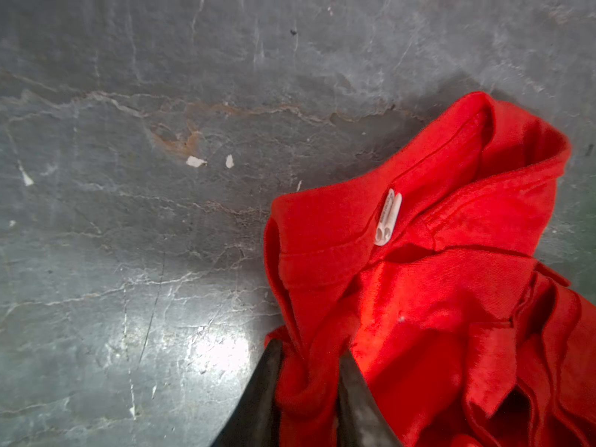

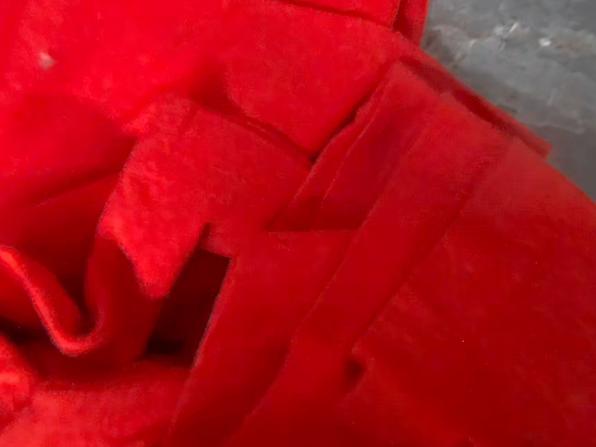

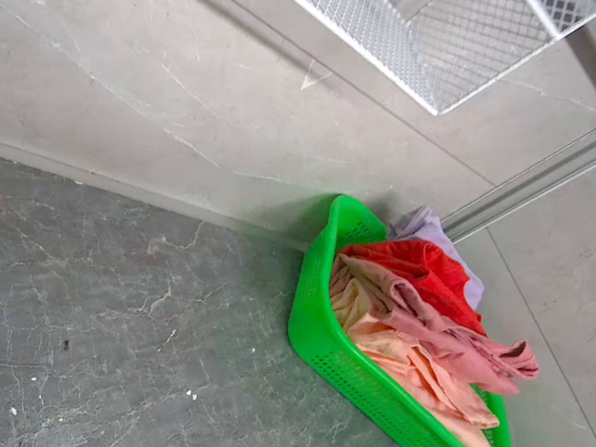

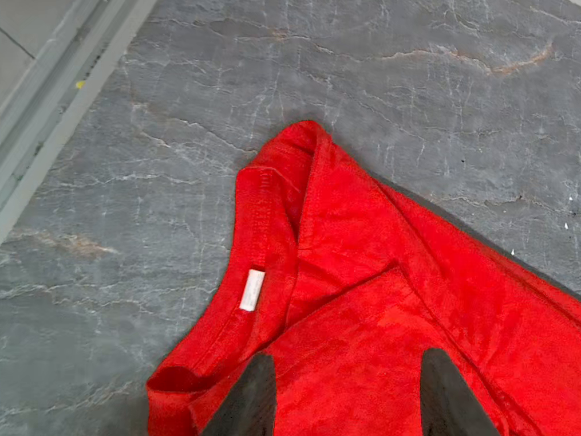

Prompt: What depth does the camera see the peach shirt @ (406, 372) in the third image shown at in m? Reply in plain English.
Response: Relative to the camera, the peach shirt @ (406, 372) in the third image shown sits at a depth of 0.525 m.

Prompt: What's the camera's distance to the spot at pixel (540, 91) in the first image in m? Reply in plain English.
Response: The spot at pixel (540, 91) in the first image lies at roughly 0.146 m from the camera.

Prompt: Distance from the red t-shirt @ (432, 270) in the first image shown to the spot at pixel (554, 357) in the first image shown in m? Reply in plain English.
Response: Going straight from the spot at pixel (554, 357) in the first image shown to the red t-shirt @ (432, 270) in the first image shown covers 0.078 m.

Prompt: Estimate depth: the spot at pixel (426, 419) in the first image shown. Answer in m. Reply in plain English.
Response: The spot at pixel (426, 419) in the first image shown is at a depth of 0.122 m.

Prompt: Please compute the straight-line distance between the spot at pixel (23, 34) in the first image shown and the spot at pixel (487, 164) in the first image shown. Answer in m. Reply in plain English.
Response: The distance of the spot at pixel (23, 34) in the first image shown from the spot at pixel (487, 164) in the first image shown is about 0.208 m.

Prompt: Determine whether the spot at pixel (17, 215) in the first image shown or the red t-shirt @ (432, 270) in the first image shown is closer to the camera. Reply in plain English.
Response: Of the spot at pixel (17, 215) in the first image shown and the red t-shirt @ (432, 270) in the first image shown, the shallower in depth is the spot at pixel (17, 215) in the first image shown.

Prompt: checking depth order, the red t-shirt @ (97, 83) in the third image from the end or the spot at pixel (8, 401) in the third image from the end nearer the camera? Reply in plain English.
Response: Out of the red t-shirt @ (97, 83) in the third image from the end and the spot at pixel (8, 401) in the third image from the end, closest to the camera is the spot at pixel (8, 401) in the third image from the end.

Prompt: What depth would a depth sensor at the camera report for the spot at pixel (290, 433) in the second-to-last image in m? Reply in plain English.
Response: The camera is separated from the spot at pixel (290, 433) in the second-to-last image by 0.481 m.

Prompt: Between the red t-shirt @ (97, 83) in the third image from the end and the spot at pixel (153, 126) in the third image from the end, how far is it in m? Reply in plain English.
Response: The 3D distance between the spot at pixel (153, 126) in the third image from the end and the red t-shirt @ (97, 83) in the third image from the end comes to 0.029 m.

